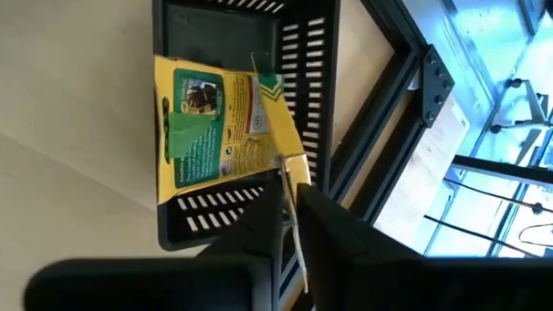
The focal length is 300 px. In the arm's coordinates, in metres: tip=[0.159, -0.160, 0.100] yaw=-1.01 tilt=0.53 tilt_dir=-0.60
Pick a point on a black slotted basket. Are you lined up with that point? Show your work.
Black slotted basket: pixel (303, 37)
Where the gripper would land: (222, 160)
Gap right in the image ~ 0.066 m
Gap up in the image ~ 0.078 m
Image right, in the arm's axes = (cos(yaw), sin(yaw)) = (cos(-1.01), sin(-1.01)) = (0.532, -0.847)
Image up, in the arm's axes = (-sin(yaw), cos(yaw)) = (0.847, 0.532)
Move = gap right * image right + gap up * image up = 0.066 * (0.532, -0.847) + 0.078 * (0.847, 0.532) = (0.101, -0.014) m
Goal = tip + move = (0.159, -0.160) + (0.101, -0.014) = (0.260, -0.174) m
Distance to move = sqrt(0.101**2 + (-0.014)**2) = 0.102 m
Lined up (within 0.02 m)? 0.102 >= 0.02, so no
